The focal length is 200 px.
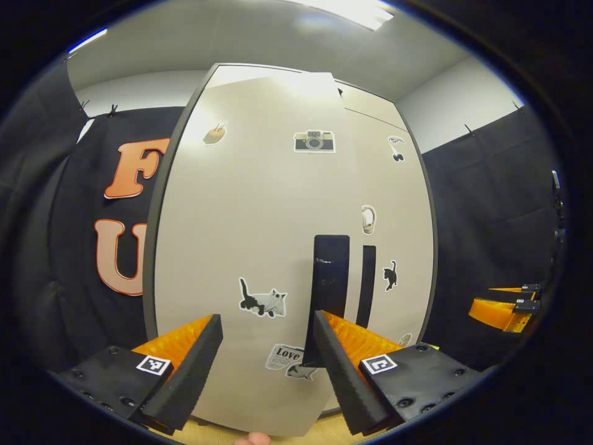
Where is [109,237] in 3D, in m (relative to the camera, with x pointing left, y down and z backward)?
(0.779, 0.071, -0.553)

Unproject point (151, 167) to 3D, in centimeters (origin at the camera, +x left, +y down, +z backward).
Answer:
(65.1, -29.3, -69.0)

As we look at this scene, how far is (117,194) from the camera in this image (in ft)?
1.94

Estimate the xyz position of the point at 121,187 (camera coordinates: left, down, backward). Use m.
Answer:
(0.760, -0.184, -0.608)

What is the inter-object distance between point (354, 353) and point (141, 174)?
3.226ft

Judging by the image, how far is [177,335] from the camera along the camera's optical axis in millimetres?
91

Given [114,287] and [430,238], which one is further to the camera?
[114,287]

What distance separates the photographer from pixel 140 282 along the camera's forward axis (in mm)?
601

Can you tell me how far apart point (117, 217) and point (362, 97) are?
3.365 feet

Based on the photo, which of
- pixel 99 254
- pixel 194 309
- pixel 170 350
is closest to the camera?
pixel 170 350

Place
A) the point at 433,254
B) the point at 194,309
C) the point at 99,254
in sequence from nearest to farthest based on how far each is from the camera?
the point at 194,309
the point at 433,254
the point at 99,254

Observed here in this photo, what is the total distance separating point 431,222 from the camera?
1.192 feet

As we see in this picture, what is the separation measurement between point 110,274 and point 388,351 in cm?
96.7

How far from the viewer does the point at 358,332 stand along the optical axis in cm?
10.9

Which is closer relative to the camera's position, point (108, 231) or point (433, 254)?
point (433, 254)

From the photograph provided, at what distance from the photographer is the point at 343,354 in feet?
0.27

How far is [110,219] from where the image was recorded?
0.57 m

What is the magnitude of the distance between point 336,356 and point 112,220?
0.94 meters

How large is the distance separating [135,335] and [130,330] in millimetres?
36

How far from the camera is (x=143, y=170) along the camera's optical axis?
671mm

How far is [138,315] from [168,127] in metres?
1.06

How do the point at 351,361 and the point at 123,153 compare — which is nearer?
the point at 351,361

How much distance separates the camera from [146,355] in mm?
56
